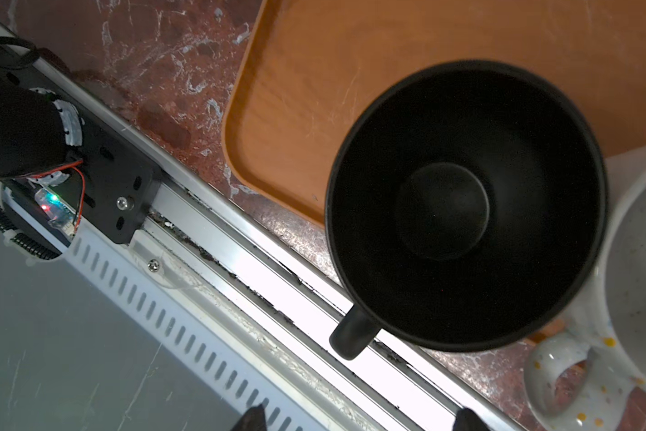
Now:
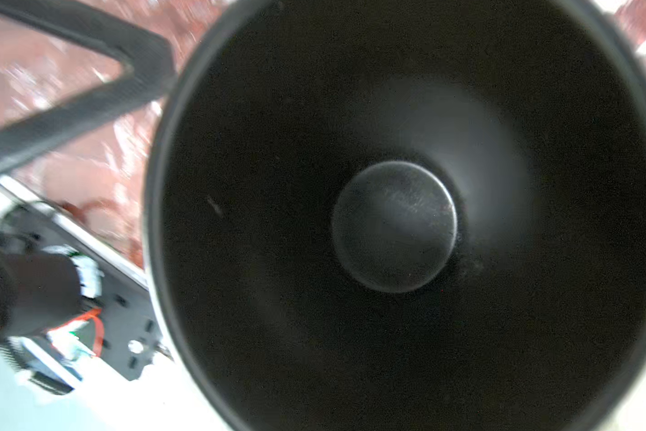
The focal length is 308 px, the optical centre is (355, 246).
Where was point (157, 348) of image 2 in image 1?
[147, 212]
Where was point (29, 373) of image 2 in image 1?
[14, 233]
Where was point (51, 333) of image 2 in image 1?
[36, 191]
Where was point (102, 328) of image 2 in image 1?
[87, 183]
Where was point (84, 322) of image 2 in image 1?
[68, 176]
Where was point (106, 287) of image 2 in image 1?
[88, 137]
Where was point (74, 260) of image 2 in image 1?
[56, 103]
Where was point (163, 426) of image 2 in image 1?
[154, 295]
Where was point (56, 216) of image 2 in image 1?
[38, 60]
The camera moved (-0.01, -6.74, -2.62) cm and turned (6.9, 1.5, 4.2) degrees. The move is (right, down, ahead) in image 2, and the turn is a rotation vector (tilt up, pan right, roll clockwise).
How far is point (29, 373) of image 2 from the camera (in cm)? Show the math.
In image 1: (14, 233)
Lens distortion: small, but non-square pixels can throw off triangulation
Estimated depth ≈ 29.3 cm
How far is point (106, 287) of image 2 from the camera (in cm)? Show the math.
In image 1: (88, 137)
Lens distortion: small, but non-square pixels can throw off triangulation
Estimated depth ≈ 27.6 cm
